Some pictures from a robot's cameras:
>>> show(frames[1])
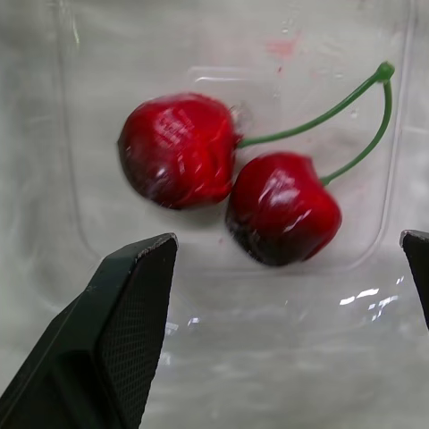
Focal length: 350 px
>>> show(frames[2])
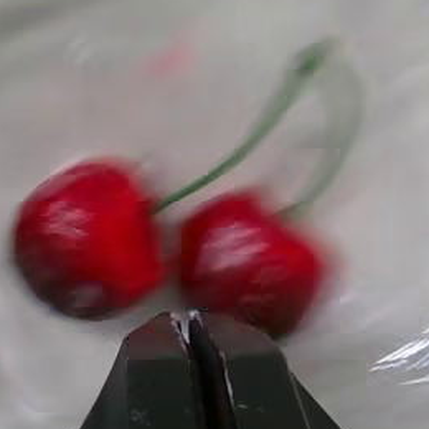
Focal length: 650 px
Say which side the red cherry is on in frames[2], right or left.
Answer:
left
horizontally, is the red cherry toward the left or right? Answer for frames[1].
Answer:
right
